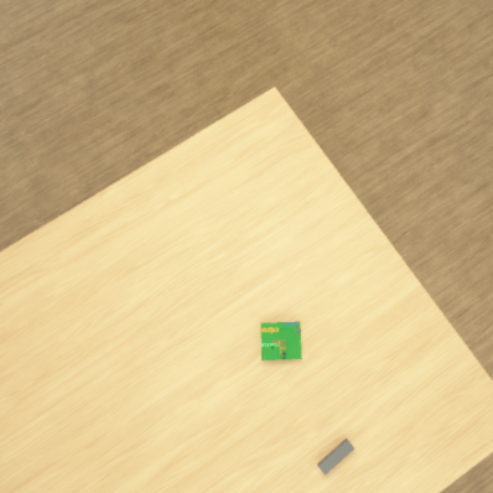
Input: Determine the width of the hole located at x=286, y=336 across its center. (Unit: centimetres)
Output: 3 centimetres.
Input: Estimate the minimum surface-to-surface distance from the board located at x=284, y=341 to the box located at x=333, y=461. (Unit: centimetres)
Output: 14 centimetres.
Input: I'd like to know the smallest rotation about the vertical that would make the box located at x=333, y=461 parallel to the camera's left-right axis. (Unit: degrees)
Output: 38 deg.
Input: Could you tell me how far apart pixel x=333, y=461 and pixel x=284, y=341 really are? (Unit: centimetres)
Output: 19 centimetres.
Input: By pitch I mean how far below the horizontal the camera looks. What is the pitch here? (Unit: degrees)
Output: 76 deg.
